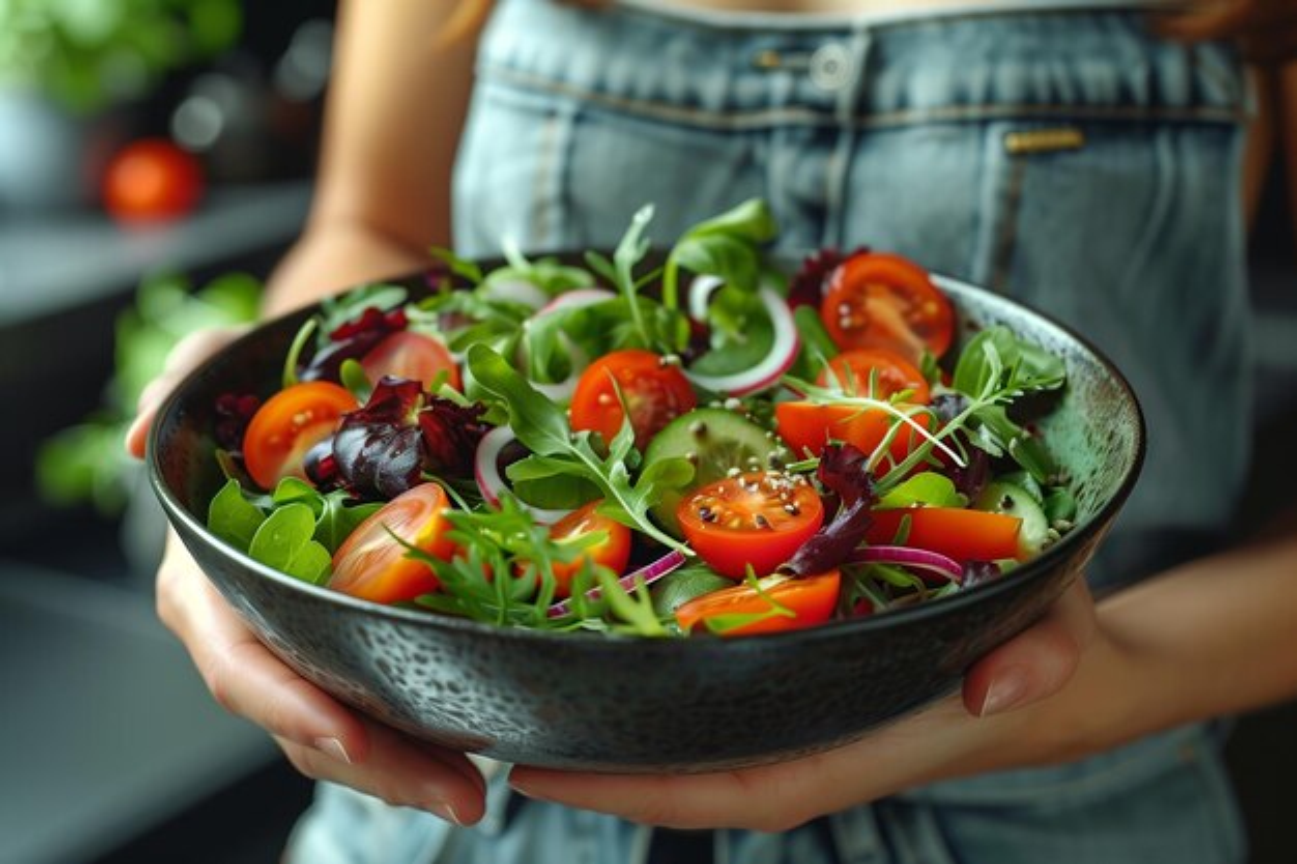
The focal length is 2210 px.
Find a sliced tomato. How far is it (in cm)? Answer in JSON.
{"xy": [767, 608], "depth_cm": 54.7}
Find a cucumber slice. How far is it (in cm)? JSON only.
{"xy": [709, 452], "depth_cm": 61.4}
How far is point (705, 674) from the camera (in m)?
0.516
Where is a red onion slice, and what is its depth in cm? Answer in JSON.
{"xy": [628, 581], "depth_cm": 57.7}
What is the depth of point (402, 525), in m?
0.571
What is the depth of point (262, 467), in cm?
63.9
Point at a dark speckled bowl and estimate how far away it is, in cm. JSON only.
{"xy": [645, 676], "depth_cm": 51.6}
